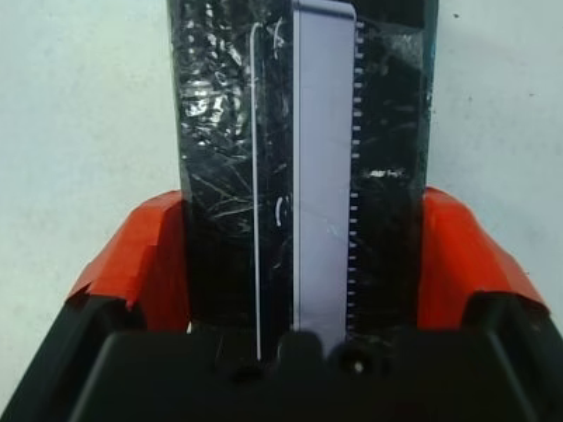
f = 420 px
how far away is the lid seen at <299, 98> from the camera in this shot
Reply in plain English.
The lid seen at <299, 98> lies at roughly 10.3 cm from the camera.
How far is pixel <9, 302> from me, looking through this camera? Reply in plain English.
The camera sees pixel <9, 302> at a depth of 15.5 cm.
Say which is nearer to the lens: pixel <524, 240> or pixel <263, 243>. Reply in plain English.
Of pixel <524, 240> and pixel <263, 243>, the camera is closer to pixel <263, 243>.
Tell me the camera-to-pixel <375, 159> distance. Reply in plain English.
The camera sees pixel <375, 159> at a depth of 10.5 cm.
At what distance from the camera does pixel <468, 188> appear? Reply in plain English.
In camera coordinates, pixel <468, 188> has a depth of 16.2 cm.
